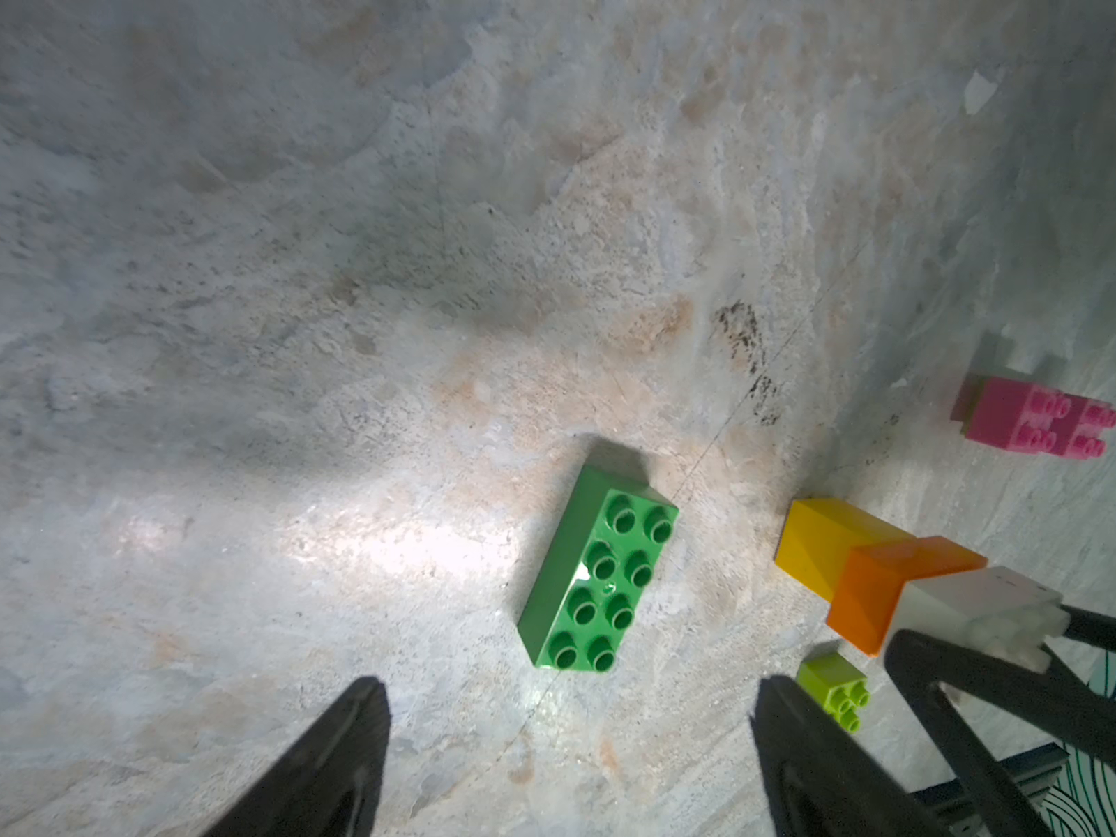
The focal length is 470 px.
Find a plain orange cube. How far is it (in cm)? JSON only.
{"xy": [884, 565], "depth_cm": 17.5}
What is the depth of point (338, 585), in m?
0.142
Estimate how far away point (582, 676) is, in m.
0.197
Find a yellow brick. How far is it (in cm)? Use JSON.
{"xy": [828, 527], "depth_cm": 20.3}
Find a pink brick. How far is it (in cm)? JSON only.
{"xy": [1019, 408], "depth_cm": 22.6}
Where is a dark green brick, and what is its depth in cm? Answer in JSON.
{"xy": [619, 518], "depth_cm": 15.7}
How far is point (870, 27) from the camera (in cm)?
16.0
